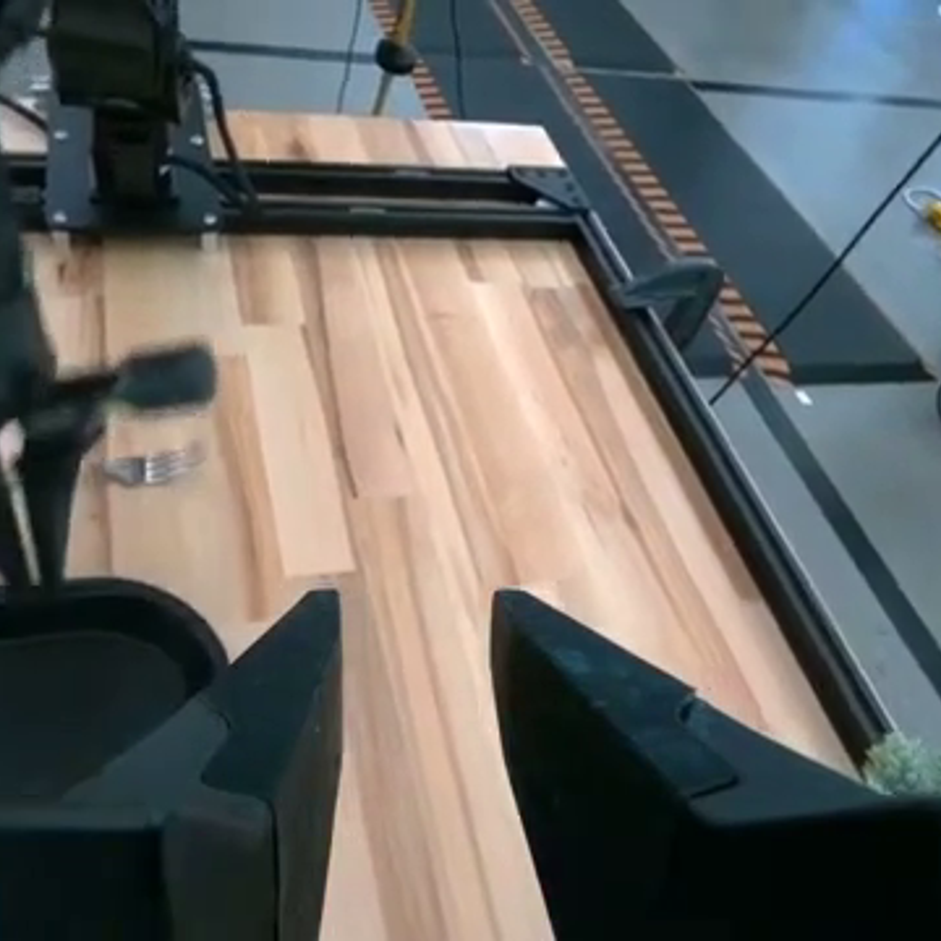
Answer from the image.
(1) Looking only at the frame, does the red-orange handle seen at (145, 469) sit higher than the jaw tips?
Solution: yes
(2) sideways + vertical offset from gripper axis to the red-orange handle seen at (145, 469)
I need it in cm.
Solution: left by 13.3 cm / down by 11.8 cm
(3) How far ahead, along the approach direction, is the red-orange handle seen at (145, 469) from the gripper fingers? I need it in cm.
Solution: 37.9 cm
